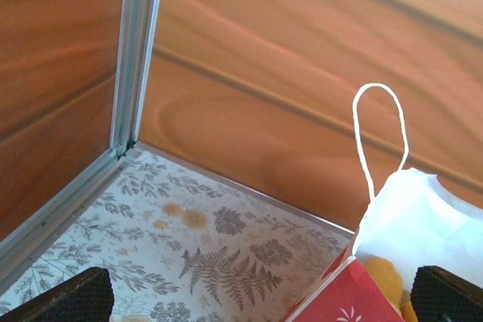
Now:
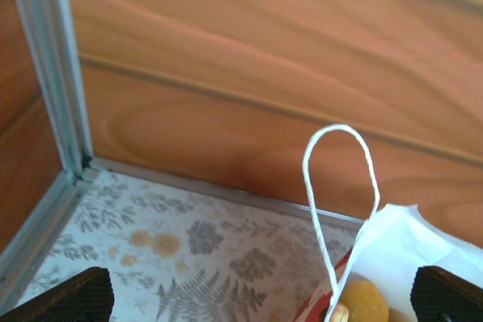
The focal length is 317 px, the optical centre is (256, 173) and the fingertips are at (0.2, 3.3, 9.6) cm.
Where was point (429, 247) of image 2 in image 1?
[444, 221]
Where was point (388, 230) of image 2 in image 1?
[408, 203]
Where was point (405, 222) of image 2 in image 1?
[424, 193]
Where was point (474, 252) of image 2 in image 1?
out of view
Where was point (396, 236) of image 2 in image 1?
[414, 209]
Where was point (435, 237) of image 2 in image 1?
[451, 209]
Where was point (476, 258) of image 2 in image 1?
out of view
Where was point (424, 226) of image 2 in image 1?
[441, 198]
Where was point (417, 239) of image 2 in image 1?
[434, 212]
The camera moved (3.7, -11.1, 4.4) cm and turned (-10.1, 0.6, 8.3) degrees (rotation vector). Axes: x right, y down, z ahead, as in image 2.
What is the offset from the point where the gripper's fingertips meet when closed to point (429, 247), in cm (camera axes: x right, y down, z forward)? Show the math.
Same point in image 1: (444, 221)
Lens distortion: small
Corrected for the turn = (444, 221) rotated by (10.1, -0.6, -8.3) degrees = (440, 138)
Shift in y = 138 − 247 = -109 px
Pixels from centre = 138 − 173 = -35 px
Depth = (focal length × move down − pixels from centre × move ahead) / shift = (317 × (-11.1) − (-35) × 4.4) / (-109) = (-3518.7 − (-154)) / (-109) = -3364.7 / (-109) = 30.9 cm
Right of the camera ≈ 17.1 cm
Down from the camera ≈ 7.4 cm
From the fingertips = (right, down, depth) − fingertips = (17.1, 7.4, 30.9) − (0.2, 3.3, 9.6) = (16.9, 4.1, 21.3) cm
Between the fingers? no
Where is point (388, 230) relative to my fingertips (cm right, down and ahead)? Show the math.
Same point in image 1: (408, 203)
Lens distortion: small
Corrected for the turn = (408, 203) rotated by (10.1, -0.6, -8.3) degrees = (403, 125)
Shift in y = 125 − 230 = -105 px
Pixels from centre = 125 − 173 = -48 px
Depth = (focal length × move down − pixels from centre × move ahead) / shift = (317 × (-11.1) − (-48) × 4.4) / (-105) = (-3518.7 − (-211.2)) / (-105) = -3307.5 / (-105) = 31.5 cm
Right of the camera ≈ 13.3 cm
Down from the camera ≈ 5.8 cm
From the fingertips = (right, down, depth) − fingertips = (13.3, 5.8, 31.5) − (0.2, 3.3, 9.6) = (13.1, 2.5, 21.9) cm
Between the fingers? no
